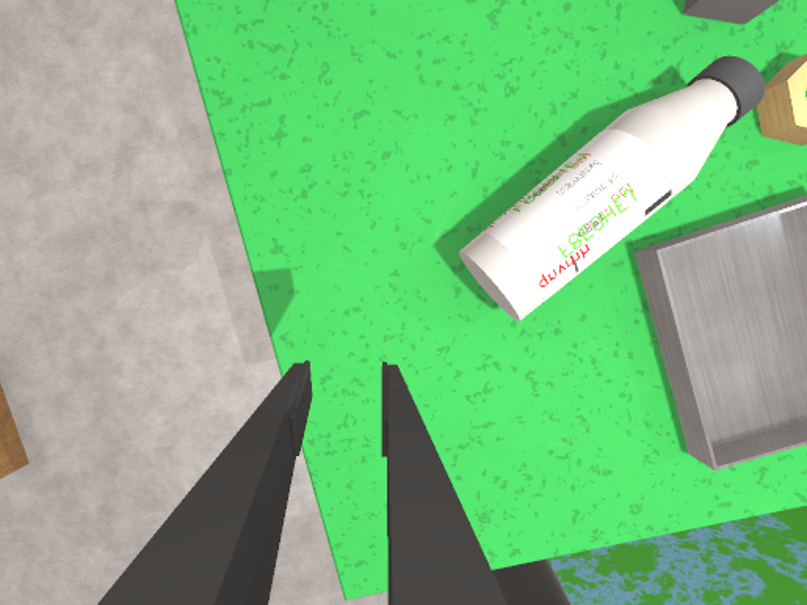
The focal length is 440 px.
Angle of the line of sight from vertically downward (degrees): 5
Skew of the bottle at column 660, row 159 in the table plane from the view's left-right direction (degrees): 40
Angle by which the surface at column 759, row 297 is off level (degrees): 0
